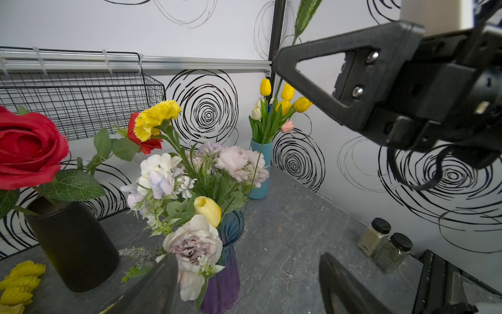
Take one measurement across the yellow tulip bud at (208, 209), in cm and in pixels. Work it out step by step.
True span ≈ 4.2 cm
Edges: (195, 198), (221, 219)
Apparent span = √((221 - 195)² + (219 - 198)²) = 33 px
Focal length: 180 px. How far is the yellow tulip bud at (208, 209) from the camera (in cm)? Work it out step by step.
Distance = focal length × true span / apparent span = 180 × 4.2 / 33 = 22.9 cm
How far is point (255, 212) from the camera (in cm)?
62.0
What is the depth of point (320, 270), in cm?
9.3
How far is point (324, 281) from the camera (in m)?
0.088
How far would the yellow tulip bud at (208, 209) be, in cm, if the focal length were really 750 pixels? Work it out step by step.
Distance = focal length × true span / apparent span = 750 × 4.2 / 33 = 95.5 cm
